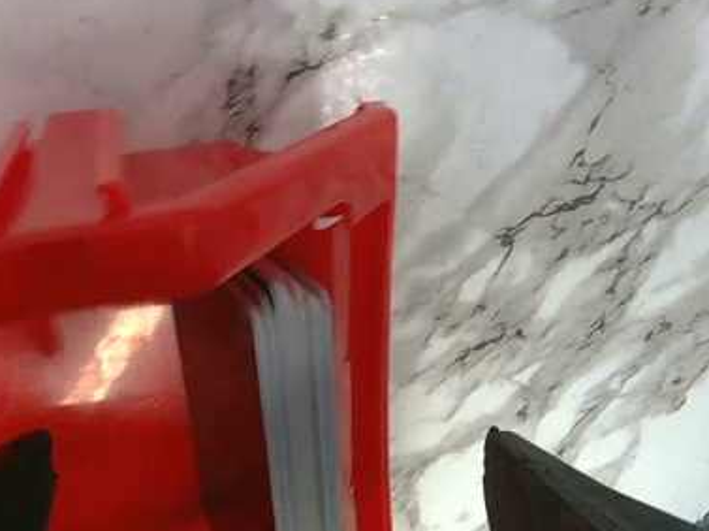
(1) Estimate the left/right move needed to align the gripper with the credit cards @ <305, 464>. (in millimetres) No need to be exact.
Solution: right: 8 millimeters
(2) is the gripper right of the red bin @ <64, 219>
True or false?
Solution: true
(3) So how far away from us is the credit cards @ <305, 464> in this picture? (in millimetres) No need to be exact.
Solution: 131 millimeters
